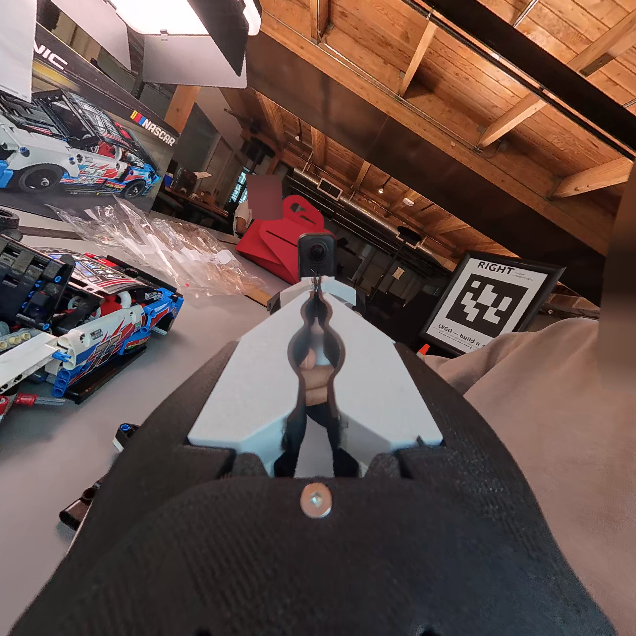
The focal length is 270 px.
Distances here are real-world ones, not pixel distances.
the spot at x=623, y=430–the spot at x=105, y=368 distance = 16 inches
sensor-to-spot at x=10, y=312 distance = 7 inches
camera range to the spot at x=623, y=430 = 7 inches
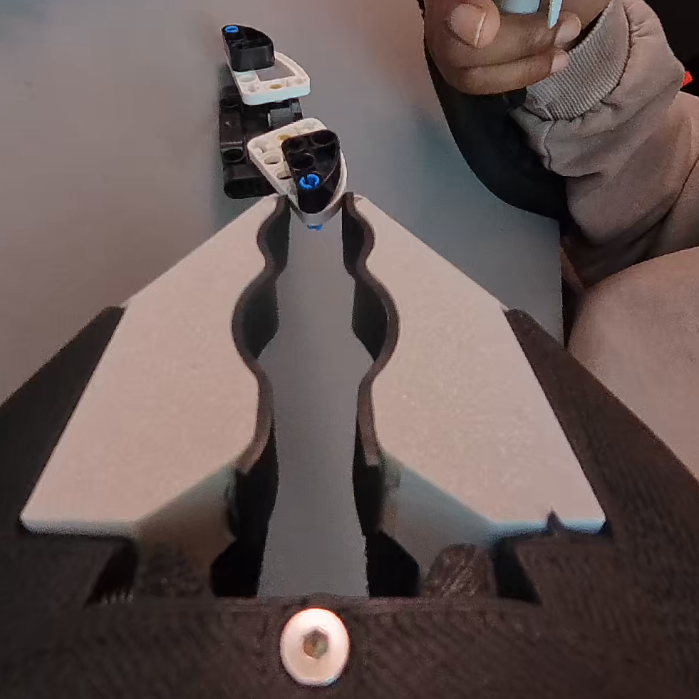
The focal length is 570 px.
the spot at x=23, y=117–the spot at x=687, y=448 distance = 11 inches
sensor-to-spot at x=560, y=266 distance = 15 inches
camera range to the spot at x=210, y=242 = 4 inches
